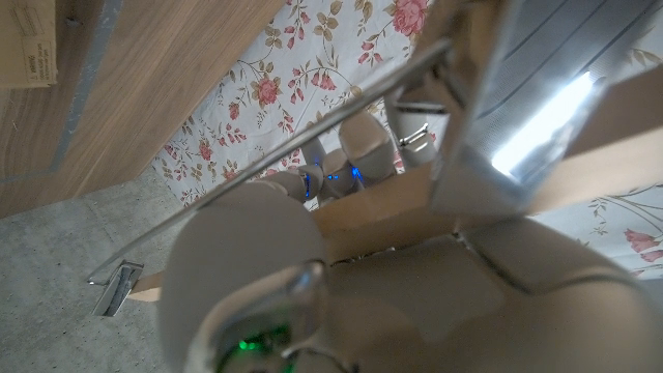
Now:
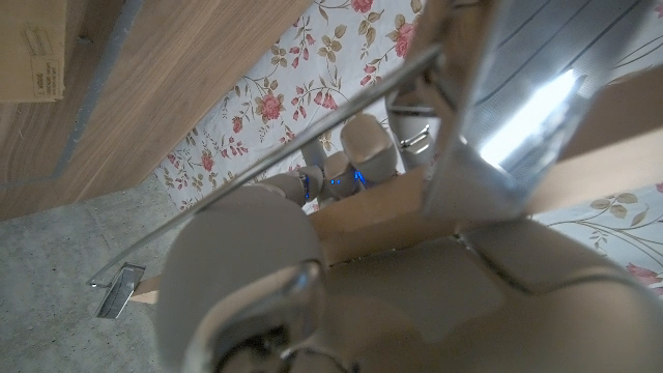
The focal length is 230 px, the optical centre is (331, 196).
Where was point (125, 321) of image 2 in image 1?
[134, 312]
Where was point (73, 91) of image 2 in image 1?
[65, 78]
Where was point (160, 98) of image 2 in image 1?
[154, 85]
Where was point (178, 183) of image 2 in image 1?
[177, 174]
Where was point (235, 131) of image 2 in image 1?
[232, 117]
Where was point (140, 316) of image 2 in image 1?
[146, 308]
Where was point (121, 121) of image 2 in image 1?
[116, 110]
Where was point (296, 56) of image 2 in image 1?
[291, 36]
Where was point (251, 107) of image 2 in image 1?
[247, 92]
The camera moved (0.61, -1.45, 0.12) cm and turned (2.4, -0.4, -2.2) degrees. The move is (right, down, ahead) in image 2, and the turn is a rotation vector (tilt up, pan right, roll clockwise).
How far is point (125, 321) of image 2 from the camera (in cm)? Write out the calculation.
Same point in image 1: (134, 312)
Lens distortion: small, but non-square pixels can throw off triangulation
Estimated depth ≈ 67.2 cm
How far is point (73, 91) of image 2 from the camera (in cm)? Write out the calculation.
Same point in image 1: (65, 78)
Lens distortion: small, but non-square pixels can throw off triangulation
Estimated depth ≈ 35.7 cm
